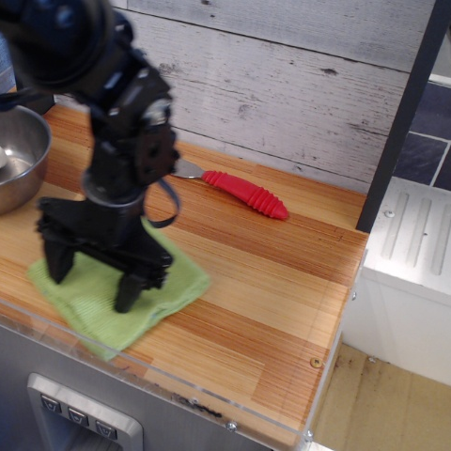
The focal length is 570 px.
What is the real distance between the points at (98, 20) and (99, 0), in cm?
0.8
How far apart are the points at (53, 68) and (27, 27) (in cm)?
2.8
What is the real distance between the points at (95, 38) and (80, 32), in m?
0.006
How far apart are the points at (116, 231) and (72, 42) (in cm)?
16.6
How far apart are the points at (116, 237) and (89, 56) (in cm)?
16.5
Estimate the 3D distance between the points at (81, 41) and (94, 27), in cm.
0.8
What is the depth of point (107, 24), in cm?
23.2
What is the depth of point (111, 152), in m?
0.34
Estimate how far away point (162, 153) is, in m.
0.34
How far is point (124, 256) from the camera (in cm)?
40.5
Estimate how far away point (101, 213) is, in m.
0.37
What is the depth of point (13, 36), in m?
0.23
